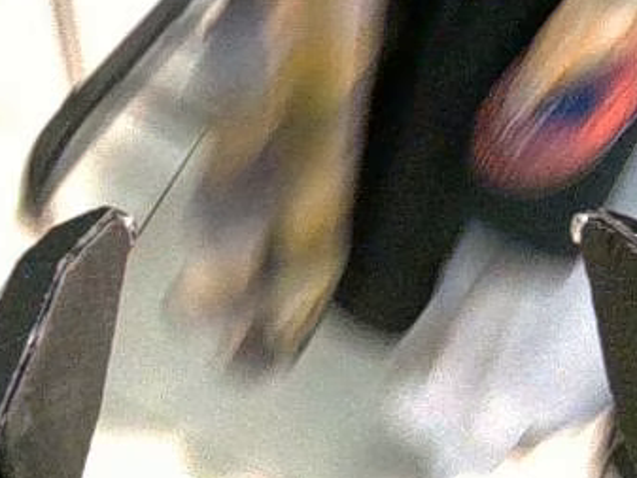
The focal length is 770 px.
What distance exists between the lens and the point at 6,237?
86.7 cm

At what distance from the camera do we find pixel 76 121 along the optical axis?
0.755 m

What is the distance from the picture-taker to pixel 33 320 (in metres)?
0.079

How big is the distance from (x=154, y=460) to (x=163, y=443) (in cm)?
1.9

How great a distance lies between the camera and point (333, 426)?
2.750ft

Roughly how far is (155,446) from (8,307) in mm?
765

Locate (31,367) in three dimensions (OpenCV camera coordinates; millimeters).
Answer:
(-29, 13, 76)

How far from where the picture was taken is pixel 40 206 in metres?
0.825

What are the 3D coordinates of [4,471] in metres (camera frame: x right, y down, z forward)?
(-0.029, 0.021, 0.071)

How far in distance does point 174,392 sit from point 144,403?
3.3 cm

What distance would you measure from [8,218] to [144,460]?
318 millimetres

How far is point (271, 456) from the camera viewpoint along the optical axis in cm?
81.8

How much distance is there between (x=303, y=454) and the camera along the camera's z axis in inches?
32.39

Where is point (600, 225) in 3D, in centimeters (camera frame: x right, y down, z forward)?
(4.1, -0.2, 11.2)

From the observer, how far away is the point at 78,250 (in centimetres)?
9.1

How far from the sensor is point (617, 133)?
0.230 meters
